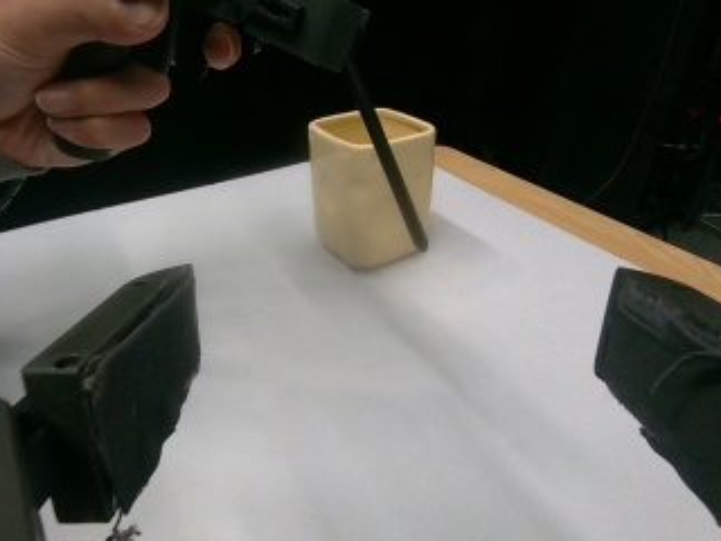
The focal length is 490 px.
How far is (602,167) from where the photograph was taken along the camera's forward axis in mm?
1497

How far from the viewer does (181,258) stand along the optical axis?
43.4 centimetres

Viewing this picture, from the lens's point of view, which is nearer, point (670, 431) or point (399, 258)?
point (670, 431)

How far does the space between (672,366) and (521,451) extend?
0.219m

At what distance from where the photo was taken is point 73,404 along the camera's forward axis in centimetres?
6.5

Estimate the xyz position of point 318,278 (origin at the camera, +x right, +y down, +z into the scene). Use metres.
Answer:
(-0.035, 0.007, 0.408)

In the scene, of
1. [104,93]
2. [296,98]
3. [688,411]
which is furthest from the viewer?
[296,98]

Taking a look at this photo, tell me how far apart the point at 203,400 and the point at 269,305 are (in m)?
0.098

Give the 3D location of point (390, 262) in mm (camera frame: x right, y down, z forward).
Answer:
(26, -7, 425)

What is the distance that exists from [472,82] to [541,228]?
4.142 feet

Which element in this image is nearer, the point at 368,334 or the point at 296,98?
the point at 368,334

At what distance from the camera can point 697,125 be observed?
1.498 m

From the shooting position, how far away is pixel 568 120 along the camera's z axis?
1.505 metres

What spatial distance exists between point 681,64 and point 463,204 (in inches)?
44.96

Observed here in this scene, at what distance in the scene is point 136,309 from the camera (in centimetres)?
7.9

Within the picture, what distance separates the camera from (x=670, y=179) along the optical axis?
62.59 inches

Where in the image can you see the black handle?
[388, 154]

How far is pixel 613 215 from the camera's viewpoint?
1.555m

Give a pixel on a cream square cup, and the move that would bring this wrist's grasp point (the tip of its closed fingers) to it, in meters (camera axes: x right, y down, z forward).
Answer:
(372, 188), offset (0.003, -0.068, 0.253)
